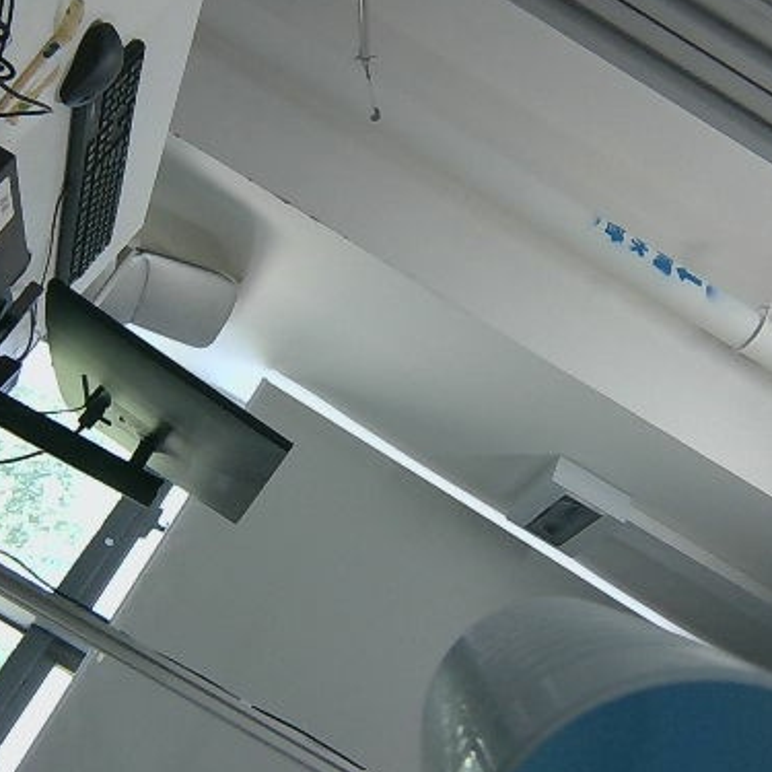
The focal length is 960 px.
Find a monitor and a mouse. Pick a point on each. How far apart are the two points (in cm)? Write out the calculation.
Monitor: at (182, 429), depth ~ 114.9 cm
Mouse: at (99, 58), depth ~ 110.7 cm
Gap in the image plane ~ 44.0 cm
Depth gap = 114.9 - 110.7 = 4.2 cm
Total distance = sqrt(gap in the image plane**2 + depth gap**2) = sqrt(44.0**2 + 4.2**2) = 44.2 cm
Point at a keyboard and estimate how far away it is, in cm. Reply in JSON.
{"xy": [99, 124], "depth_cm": 124.8}
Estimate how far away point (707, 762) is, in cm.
22.4
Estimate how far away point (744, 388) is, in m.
2.59
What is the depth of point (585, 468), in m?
2.68
